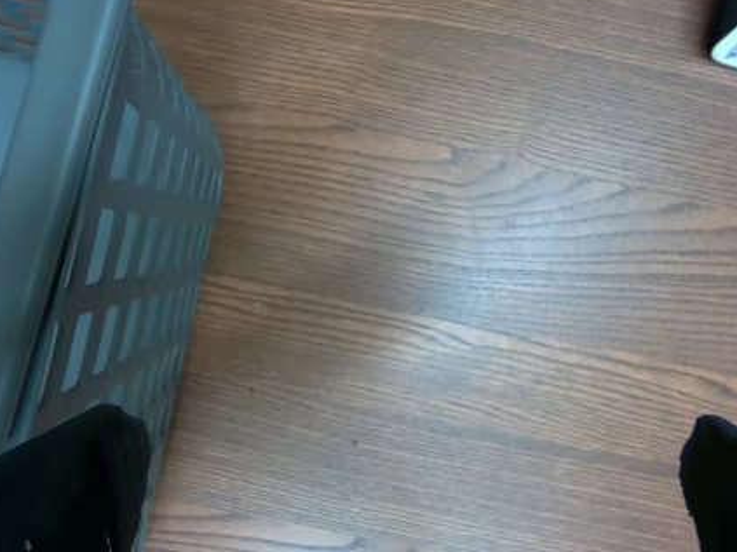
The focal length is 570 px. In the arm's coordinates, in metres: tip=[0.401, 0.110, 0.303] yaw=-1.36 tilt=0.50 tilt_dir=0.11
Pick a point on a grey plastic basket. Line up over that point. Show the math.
Grey plastic basket: at (35, 157)
Going straight down, the gripper lands at: (380, 306)
Gap right in the image ≈ -0.076 m
Gap up in the image ≈ 0.051 m
Image right, in the arm's axes = (cos(yaw), sin(yaw)) = (cos(-1.36), sin(-1.36)) = (0.209, -0.978)
Image up, in the arm's axes = (-sin(yaw), cos(yaw)) = (0.978, 0.209)
Move = gap right × image right + gap up × image up = -0.076 × (0.209, -0.978) + 0.051 × (0.978, 0.209) = (0.034, 0.085) m
New position = tip + move = (0.401, 0.110) + (0.034, 0.085) = (0.435, 0.195) m
Distance to move = √(0.034² + 0.085²) = 0.092 m
Lined up before the move (within 0.02 m)? 0.092 ≥ 0.02, so no
